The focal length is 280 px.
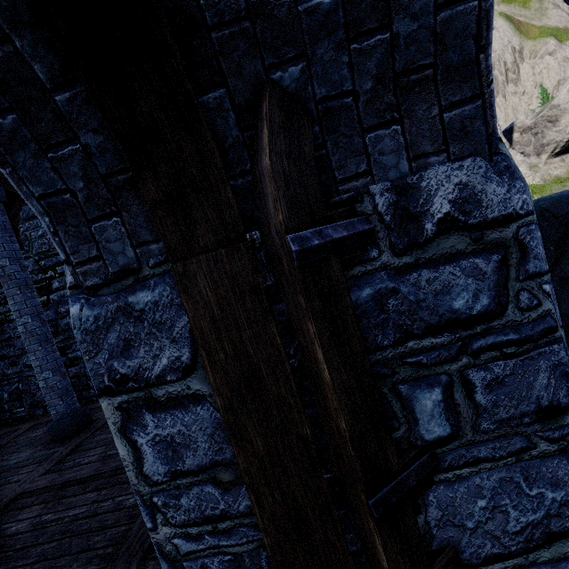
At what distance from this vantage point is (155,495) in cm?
154

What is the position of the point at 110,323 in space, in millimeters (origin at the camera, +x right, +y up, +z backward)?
(-890, -198, -1456)

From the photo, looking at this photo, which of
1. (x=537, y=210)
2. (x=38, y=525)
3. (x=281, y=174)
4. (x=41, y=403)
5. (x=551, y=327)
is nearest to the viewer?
(x=281, y=174)

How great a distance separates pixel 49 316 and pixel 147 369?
362 inches

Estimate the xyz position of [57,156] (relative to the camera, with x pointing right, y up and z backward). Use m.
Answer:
(-1.00, 0.56, -1.25)

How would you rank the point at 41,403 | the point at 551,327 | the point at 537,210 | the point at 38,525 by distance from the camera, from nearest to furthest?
1. the point at 551,327
2. the point at 537,210
3. the point at 38,525
4. the point at 41,403

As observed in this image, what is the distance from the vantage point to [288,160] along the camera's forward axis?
3.83 ft

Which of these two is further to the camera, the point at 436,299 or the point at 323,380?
the point at 436,299

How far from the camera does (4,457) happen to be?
598 cm

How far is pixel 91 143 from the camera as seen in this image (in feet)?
4.05

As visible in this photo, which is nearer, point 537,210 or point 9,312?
point 537,210

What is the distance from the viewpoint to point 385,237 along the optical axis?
1.31m

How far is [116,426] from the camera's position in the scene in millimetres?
1532

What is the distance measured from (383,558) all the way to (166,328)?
1.44 meters

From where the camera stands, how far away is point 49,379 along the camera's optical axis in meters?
5.94

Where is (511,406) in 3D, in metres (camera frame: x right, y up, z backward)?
(1.08, -0.58, -1.35)

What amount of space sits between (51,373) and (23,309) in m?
1.44

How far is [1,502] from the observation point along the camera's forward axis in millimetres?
4160

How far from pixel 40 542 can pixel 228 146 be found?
15.3ft

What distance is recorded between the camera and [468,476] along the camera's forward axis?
140 cm

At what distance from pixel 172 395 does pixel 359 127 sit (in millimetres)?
1567

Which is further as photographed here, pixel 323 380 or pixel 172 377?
pixel 172 377

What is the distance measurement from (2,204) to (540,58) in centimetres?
7032
